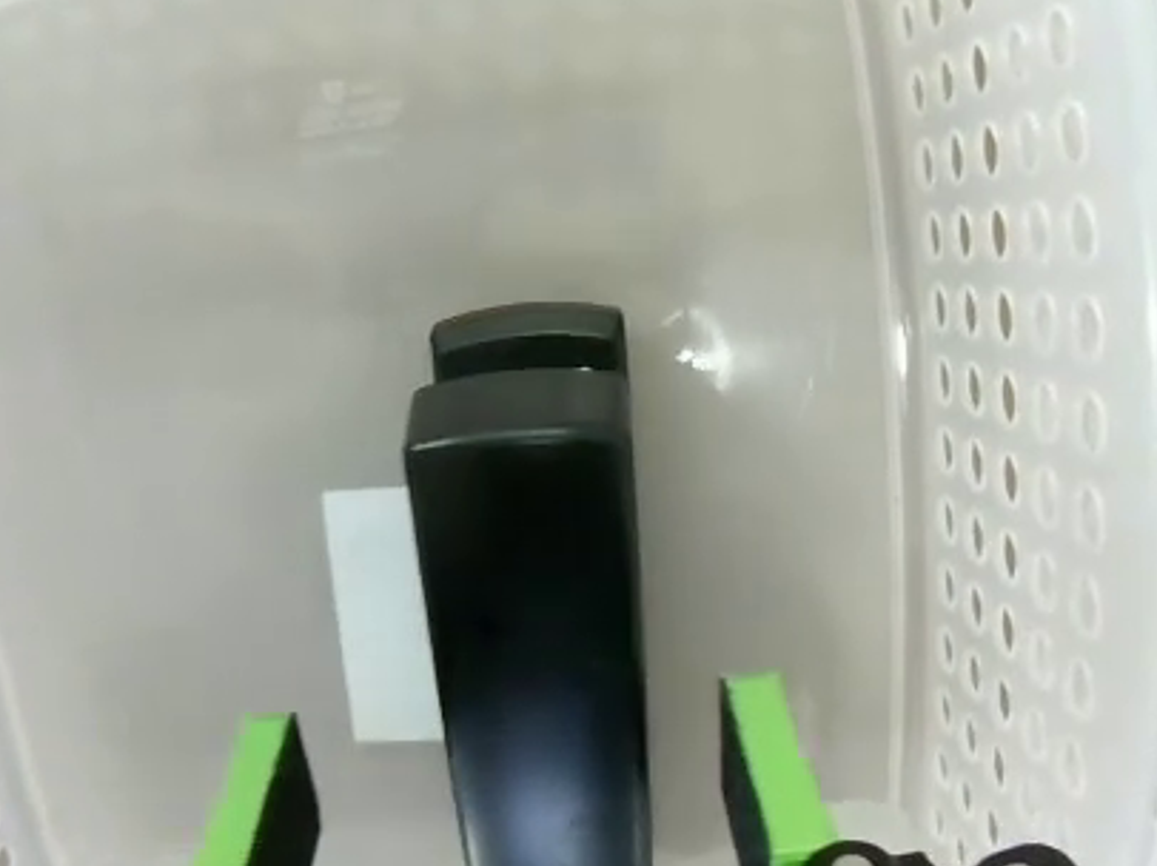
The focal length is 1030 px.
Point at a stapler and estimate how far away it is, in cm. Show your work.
Position in the image: (522, 670)
Edge pixels: (433, 661), (641, 649)
Size in the image = sqrt((641 - 433)^2 + (661 - 649)^2) = 208 px
Real size ≈ 2.8 cm
Depth = focal length * real size / size in the image = 1030 * 2.8 / 208 = 13.9 cm
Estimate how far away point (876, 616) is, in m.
0.179
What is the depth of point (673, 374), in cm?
17.5
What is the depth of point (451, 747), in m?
0.142
